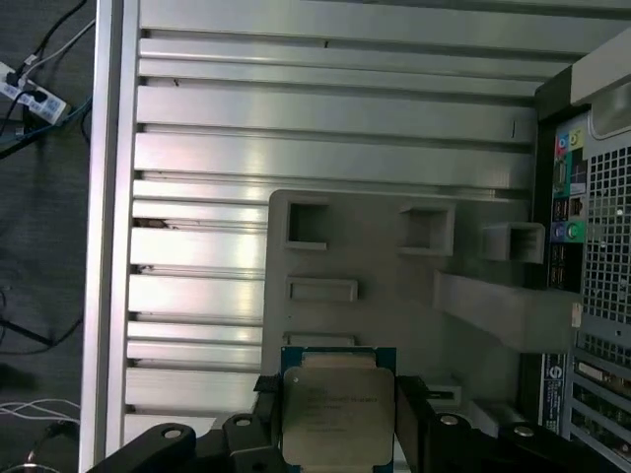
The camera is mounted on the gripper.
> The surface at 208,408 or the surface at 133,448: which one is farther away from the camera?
the surface at 208,408
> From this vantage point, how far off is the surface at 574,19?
12.9 in
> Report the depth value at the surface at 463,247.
12.8 in
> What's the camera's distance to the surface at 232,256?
12.9 in
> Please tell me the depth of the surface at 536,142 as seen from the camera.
12.4 in
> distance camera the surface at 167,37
12.9 in
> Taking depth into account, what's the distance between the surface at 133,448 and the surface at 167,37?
13.1 in
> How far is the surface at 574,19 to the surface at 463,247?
8.5 in
